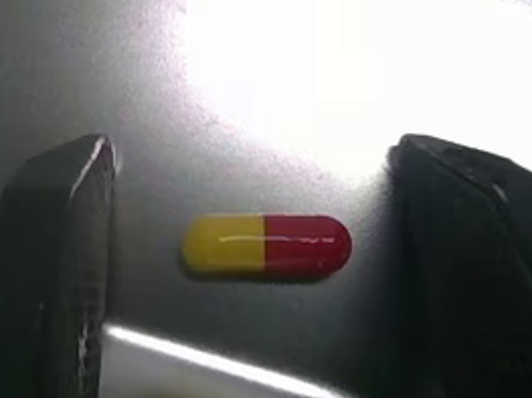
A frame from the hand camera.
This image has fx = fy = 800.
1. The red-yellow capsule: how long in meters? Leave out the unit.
0.021
